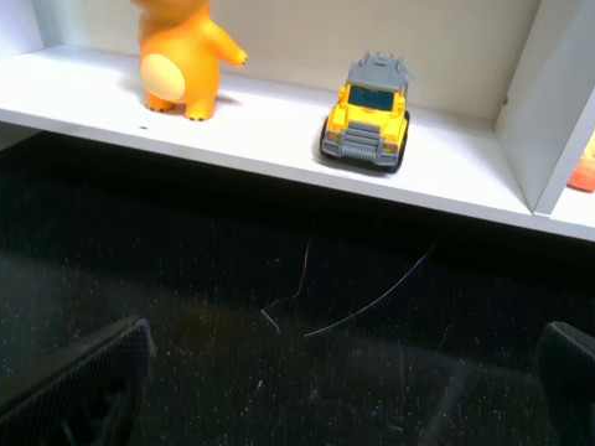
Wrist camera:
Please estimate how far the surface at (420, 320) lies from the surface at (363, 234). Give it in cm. 11.4
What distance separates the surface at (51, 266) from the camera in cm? 33.0
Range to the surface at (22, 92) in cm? 37.0
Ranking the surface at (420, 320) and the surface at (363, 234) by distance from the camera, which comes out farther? surface at (363, 234)
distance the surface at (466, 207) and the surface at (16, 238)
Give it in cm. 37.0
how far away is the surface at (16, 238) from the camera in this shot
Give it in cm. 35.6
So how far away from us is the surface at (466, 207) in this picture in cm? 28.4
